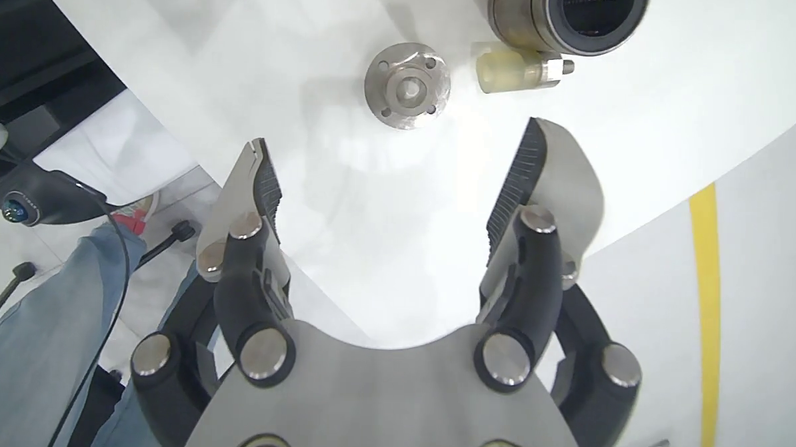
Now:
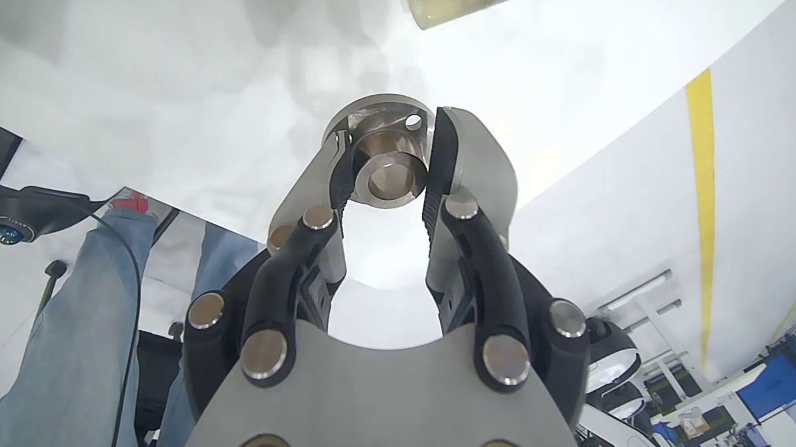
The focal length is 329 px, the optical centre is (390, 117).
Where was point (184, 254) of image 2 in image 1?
[156, 292]
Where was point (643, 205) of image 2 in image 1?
[647, 357]
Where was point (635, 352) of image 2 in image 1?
out of view
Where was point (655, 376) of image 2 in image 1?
out of view
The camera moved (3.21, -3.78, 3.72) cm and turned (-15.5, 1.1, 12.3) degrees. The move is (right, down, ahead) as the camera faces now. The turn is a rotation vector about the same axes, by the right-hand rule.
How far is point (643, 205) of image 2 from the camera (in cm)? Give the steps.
Match in image 1: (647, 357)
Lens distortion: too large to triangulate
Depth by eye ≈ 139.7 cm
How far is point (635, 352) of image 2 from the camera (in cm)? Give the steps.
Match in image 1: out of view, so can't triangulate
Depth by eye ≈ 168.9 cm
